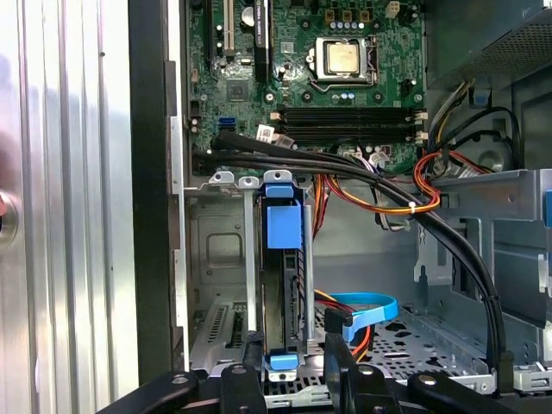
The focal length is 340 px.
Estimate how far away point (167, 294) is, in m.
0.189
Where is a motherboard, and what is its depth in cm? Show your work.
Position in the image: (323, 75)
Endpoints: (191, 85), (423, 85)
Apparent size = 423 − 191 = 232 px
Real size ≈ 24.4 cm
Depth = focal length × real size ÷ apparent size = 340 × 24.4 ÷ 232 = 35.8 cm
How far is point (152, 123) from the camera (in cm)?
18.7
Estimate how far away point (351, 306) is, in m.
0.250
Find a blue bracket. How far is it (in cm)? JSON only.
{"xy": [385, 310], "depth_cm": 19.2}
